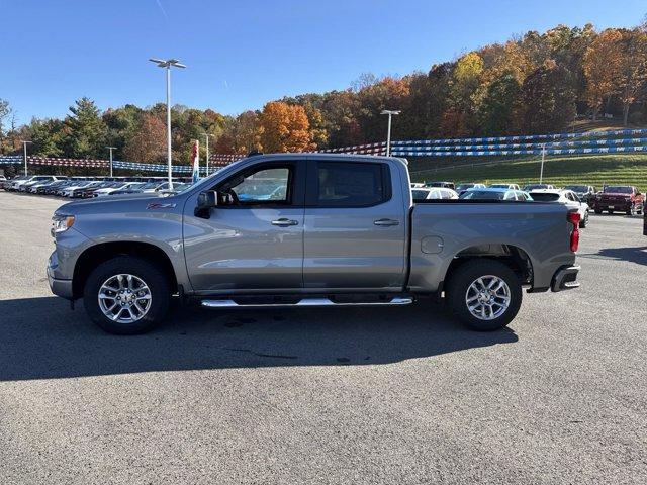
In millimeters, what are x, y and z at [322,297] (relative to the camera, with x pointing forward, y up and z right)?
(5473, -598, -5)

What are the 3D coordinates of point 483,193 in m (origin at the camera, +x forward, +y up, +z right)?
(18.36, 1.79, 5.83)

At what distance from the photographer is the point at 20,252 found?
1090 centimetres

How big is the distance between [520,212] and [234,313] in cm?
356

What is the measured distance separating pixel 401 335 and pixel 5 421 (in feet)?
12.1

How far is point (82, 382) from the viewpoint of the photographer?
4.20 metres

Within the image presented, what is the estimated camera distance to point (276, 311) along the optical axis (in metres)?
6.43

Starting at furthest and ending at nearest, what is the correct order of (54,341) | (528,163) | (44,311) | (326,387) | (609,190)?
(528,163) > (609,190) > (44,311) > (54,341) > (326,387)

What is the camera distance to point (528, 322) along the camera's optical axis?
20.1 feet

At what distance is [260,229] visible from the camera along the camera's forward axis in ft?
17.4

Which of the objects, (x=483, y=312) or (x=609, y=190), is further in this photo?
(x=609, y=190)

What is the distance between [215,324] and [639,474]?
166 inches

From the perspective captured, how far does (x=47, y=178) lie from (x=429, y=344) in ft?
183

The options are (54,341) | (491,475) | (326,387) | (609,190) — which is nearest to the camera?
(491,475)

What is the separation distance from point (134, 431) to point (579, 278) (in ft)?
25.9

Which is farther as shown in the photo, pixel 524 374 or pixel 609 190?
pixel 609 190

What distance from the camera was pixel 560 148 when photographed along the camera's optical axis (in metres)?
61.0

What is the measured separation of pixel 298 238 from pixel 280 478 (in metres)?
2.80

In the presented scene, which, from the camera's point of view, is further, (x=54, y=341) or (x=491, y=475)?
(x=54, y=341)

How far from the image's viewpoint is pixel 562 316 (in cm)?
639

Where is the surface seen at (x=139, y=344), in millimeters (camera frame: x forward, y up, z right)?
(5148, -1037, -1884)

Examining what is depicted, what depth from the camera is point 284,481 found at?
9.41 ft

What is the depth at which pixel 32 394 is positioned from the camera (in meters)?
3.96
